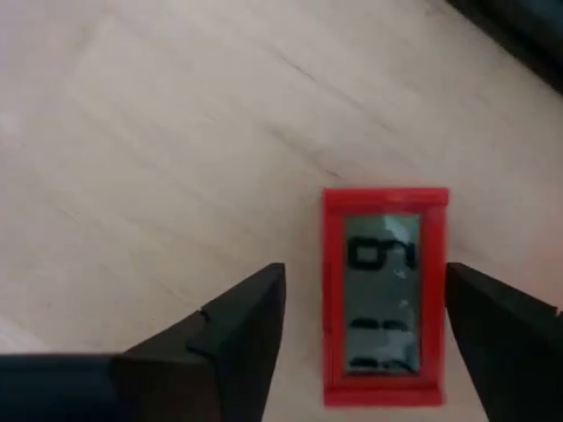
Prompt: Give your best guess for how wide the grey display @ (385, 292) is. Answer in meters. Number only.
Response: 0.020

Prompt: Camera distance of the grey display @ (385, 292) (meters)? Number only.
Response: 0.098

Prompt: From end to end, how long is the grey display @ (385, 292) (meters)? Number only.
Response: 0.042

